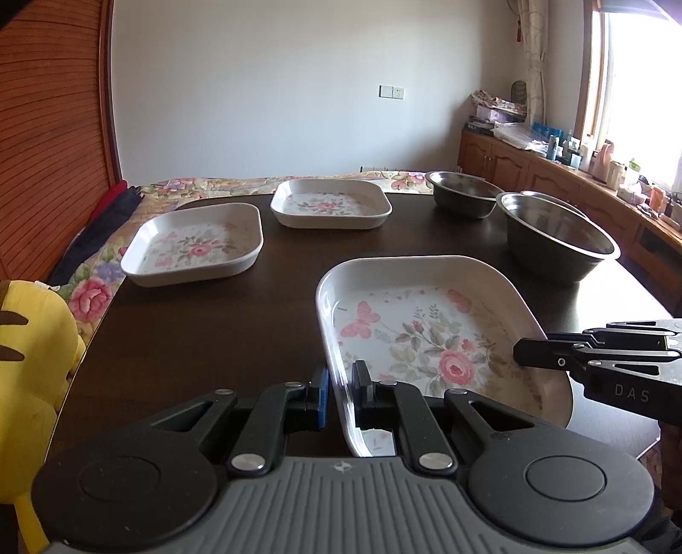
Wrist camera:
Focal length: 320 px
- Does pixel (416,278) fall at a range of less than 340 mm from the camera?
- yes
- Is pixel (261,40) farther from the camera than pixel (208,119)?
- no
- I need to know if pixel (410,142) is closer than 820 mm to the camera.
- no
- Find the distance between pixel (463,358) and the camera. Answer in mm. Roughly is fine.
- 177 mm
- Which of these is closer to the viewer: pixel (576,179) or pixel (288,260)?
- pixel (288,260)
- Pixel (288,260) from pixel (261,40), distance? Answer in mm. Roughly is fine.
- 1911 mm
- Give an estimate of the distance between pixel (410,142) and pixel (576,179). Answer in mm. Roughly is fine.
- 1182 mm
